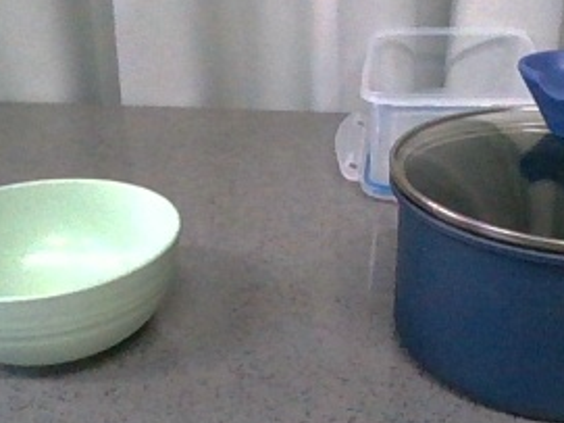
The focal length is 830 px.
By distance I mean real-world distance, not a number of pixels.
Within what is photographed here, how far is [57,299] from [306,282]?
16.3 centimetres

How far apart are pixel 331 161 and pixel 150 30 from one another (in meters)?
0.230

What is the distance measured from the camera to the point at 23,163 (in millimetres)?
670

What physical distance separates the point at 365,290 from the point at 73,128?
1.245ft

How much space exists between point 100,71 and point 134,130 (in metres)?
0.121

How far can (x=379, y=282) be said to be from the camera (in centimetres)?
47.6

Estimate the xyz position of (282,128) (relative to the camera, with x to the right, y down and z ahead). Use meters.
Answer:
(0.001, -0.070, 0.733)

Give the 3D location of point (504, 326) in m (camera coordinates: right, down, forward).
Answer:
(0.094, 0.048, 0.342)

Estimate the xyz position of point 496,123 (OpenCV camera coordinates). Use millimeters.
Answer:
(112, -45, 436)

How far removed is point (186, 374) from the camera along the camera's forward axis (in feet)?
1.296

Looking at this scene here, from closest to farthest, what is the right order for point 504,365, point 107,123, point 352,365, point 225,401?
point 504,365 → point 225,401 → point 352,365 → point 107,123

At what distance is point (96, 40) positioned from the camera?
32.42 inches

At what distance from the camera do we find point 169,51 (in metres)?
0.785

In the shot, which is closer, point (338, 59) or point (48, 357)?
point (48, 357)

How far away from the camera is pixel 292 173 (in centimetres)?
63.6

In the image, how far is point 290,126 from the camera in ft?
2.421

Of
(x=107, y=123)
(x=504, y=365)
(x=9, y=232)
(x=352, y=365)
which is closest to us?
(x=504, y=365)

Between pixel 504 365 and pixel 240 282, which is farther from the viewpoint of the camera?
pixel 240 282

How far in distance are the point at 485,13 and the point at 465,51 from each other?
37 millimetres

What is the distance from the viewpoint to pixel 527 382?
0.347 metres

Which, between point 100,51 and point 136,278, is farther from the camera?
point 100,51

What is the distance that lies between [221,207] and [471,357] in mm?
263

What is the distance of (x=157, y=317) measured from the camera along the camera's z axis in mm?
445
